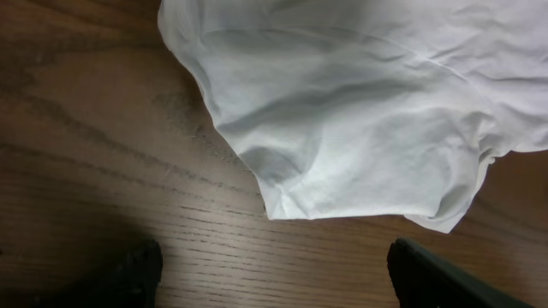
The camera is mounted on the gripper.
sideways move to the white cloth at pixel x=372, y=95 (m) ... right: 0.062
Image up/down needed from the gripper axis for the white cloth ... up
